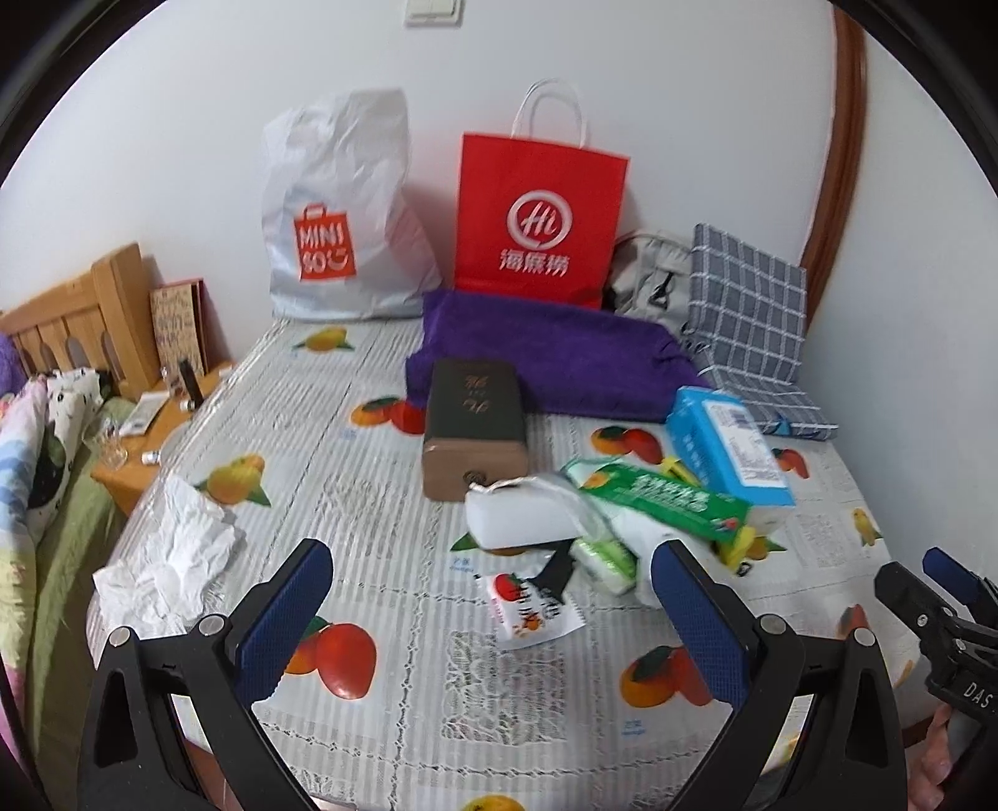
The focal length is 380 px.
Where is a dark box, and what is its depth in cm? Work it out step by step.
Location: (474, 418)
Opposite edges: (425, 430), (526, 430)
Size in the image = 526 - 425 = 101 px
Real size ~ 7.6 cm
Distance = focal length * real size / size in the image = 380 * 7.6 / 101 = 28.6 cm
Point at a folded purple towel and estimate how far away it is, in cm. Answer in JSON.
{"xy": [556, 350], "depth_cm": 49.8}
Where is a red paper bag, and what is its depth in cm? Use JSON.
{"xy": [540, 219], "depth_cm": 46.2}
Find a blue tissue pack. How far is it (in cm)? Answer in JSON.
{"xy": [727, 446], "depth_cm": 31.1}
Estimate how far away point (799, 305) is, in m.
0.48
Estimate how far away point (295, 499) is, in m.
0.29
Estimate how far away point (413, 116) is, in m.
0.44
